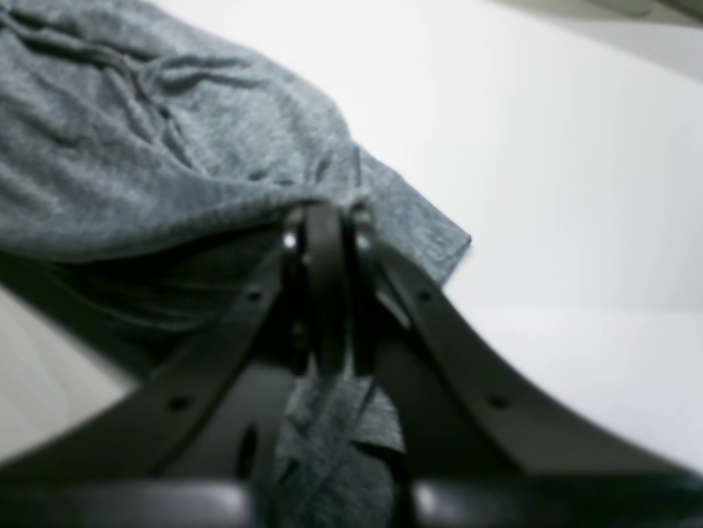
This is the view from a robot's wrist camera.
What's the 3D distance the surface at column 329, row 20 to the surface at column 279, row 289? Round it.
roughly 35 cm
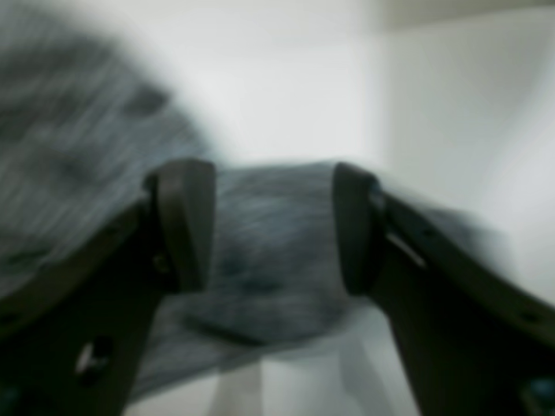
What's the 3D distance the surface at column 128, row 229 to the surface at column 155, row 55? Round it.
roughly 17 cm
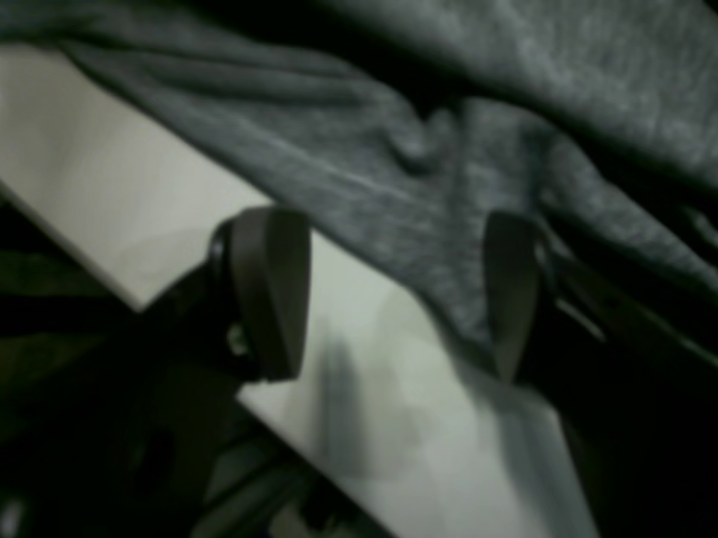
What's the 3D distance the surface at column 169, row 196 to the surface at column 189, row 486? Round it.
roughly 14 cm
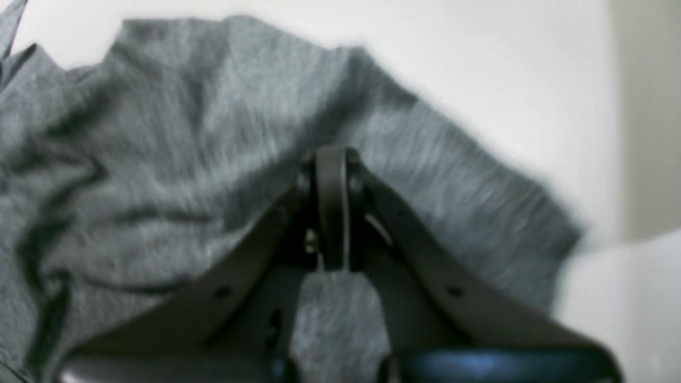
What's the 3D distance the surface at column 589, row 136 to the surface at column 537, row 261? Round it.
roughly 7 cm
